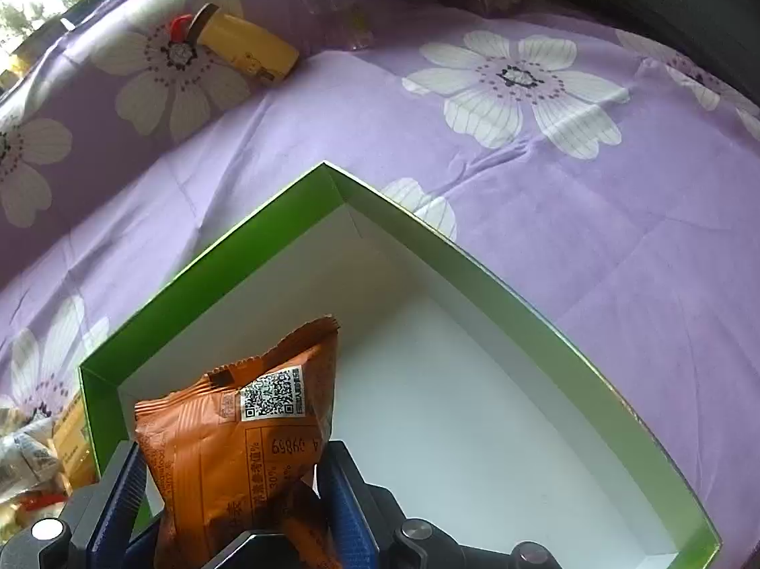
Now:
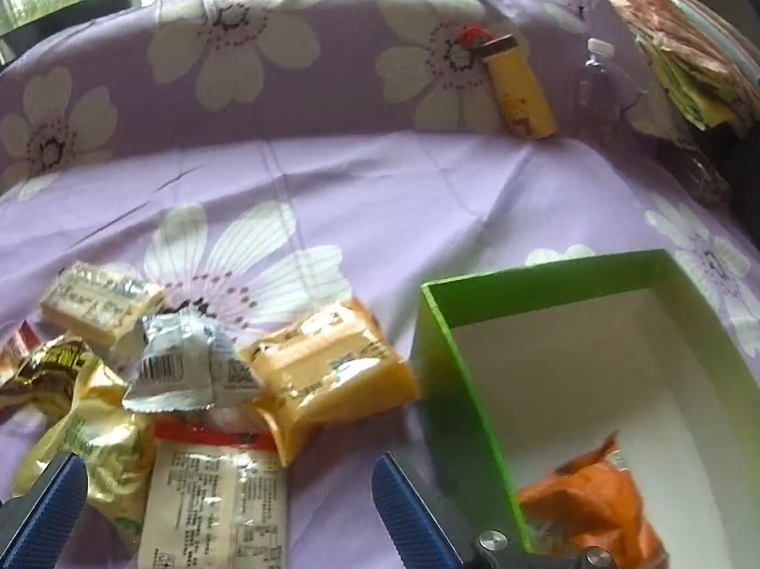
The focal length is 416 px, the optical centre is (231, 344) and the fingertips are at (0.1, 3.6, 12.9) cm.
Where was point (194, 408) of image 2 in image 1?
[31, 487]
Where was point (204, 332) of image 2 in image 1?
[14, 442]
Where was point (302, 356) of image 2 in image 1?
[68, 431]
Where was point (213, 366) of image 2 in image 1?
[27, 460]
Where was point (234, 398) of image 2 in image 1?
[48, 473]
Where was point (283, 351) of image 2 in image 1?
[61, 431]
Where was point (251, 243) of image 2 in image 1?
[61, 342]
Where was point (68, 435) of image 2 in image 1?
out of view
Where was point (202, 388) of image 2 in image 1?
[28, 475]
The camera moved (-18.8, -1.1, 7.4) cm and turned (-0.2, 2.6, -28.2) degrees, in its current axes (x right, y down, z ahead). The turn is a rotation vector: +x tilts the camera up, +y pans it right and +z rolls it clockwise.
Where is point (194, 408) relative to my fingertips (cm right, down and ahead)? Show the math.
Match in image 1: (31, 487)
Lens distortion: too large to triangulate
Estimated depth ≈ 20.0 cm
Right of the camera = (x − centre x) × depth / focal length = (194 − 231) × 20.0 / 416 = -1.8 cm
Down from the camera = (y − centre y) × depth / focal length = (408 − 344) × 20.0 / 416 = 3.1 cm
Offset = (right, down, depth) − fingertips = (-1.8, 3.1, 20.0) − (0.1, 3.6, 12.9) = (-1.9, -0.5, 7.1) cm
Would closing now pinch that exact spot? no
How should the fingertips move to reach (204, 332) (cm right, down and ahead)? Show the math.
Match in image 1: (14, 442)
Lens distortion: too large to triangulate
Estimated depth ≈ 21.0 cm
Right of the camera = (x − centre x) × depth / focal length = (204 − 231) × 21.0 / 416 = -1.4 cm
Down from the camera = (y − centre y) × depth / focal length = (332 − 344) × 21.0 / 416 = -0.6 cm
Offset = (right, down, depth) − fingertips = (-1.4, -0.6, 21.0) − (0.1, 3.6, 12.9) = (-1.5, -4.2, 8.1) cm
Would closing now pinch that exact spot? no
